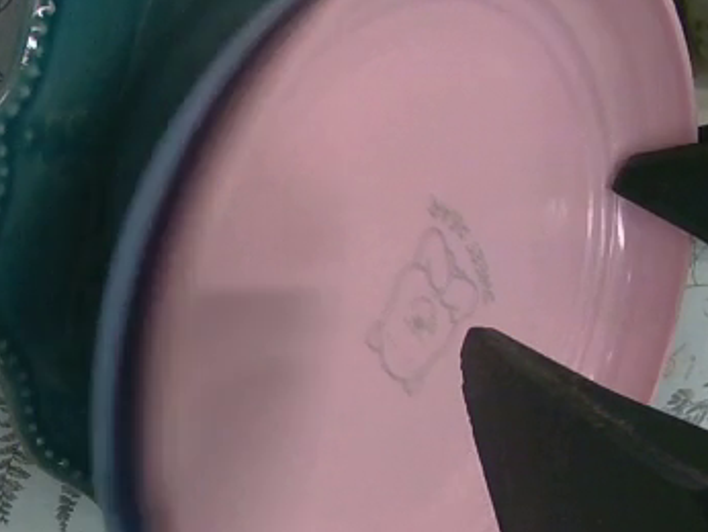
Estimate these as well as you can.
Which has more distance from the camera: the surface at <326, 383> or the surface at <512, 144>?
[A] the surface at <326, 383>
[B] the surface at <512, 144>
B
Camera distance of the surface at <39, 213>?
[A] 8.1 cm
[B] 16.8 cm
B
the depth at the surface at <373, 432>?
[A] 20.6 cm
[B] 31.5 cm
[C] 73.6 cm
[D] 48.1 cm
A
